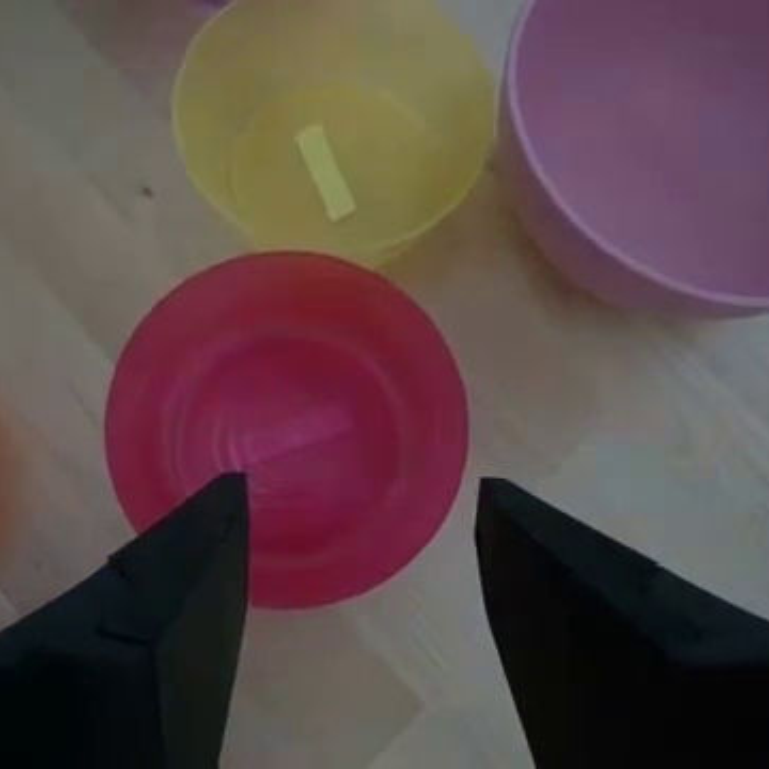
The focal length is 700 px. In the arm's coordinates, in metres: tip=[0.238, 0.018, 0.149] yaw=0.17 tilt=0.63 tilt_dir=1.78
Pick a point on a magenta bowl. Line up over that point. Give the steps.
Magenta bowl: pixel (289, 417)
Spot straight below the gripper: (336, 545)
Gap right in the picture ≈ -0.017 m
Gap up in the picture ≈ 0.049 m
Picture right, in the arm's axes = (cos(yaw), sin(yaw)) = (cos(0.17), sin(0.17)) = (0.986, 0.169)
Picture up, in the arm's axes = (-sin(yaw), cos(yaw)) = (-0.169, 0.986)
Move = gap right * picture right + gap up * picture up = -0.017 * (0.986, 0.169) + 0.049 * (-0.169, 0.986) = (-0.025, 0.045) m
New position = tip + move = (0.238, 0.018) + (-0.025, 0.045) = (0.213, 0.063) m
Distance to move = sqrt((-0.025)^2 + 0.045^2) = 0.051 m
Lined up before the move (within 0.02 m)? 0.051 >= 0.02, so no
